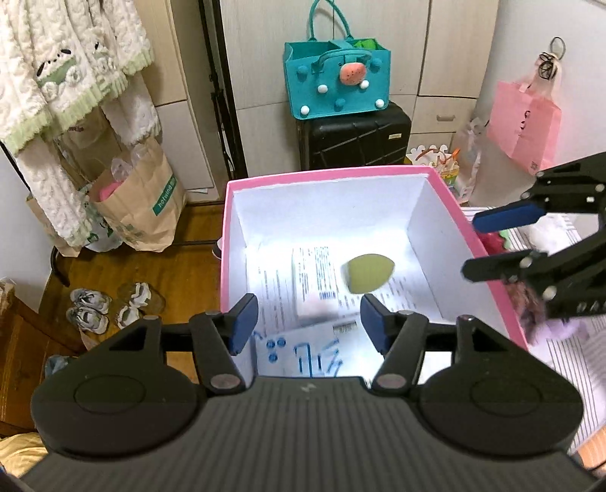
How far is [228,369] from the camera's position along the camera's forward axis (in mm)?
66

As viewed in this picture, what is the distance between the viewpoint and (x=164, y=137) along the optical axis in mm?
1009

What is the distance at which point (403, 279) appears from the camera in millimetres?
308

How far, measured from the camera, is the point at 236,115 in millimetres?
888

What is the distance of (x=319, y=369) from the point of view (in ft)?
0.741

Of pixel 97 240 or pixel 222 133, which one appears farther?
pixel 222 133

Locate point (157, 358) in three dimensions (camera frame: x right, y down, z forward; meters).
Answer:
(-0.041, 0.035, 0.065)

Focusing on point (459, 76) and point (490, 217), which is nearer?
point (490, 217)

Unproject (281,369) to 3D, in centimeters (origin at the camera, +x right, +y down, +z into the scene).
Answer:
(-2.1, 11.9, 22.7)

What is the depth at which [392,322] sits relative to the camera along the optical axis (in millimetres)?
107

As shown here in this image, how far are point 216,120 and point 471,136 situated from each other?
114.4 cm

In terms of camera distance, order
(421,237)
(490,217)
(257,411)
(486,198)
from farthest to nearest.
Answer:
1. (486,198)
2. (421,237)
3. (490,217)
4. (257,411)

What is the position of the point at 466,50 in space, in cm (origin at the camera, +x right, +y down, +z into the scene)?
(63.9, -73.2, 81.5)

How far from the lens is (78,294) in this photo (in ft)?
3.019

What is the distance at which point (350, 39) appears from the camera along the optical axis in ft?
2.370

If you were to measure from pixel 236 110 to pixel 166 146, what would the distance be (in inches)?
15.40

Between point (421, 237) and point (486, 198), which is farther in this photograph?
point (486, 198)

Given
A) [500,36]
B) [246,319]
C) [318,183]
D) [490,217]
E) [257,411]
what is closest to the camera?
[257,411]

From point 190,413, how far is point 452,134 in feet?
4.624

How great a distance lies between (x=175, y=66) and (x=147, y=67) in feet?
0.352

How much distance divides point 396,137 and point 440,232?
26.70 inches

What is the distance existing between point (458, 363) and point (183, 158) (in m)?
1.237

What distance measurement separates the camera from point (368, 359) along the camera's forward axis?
0.739ft
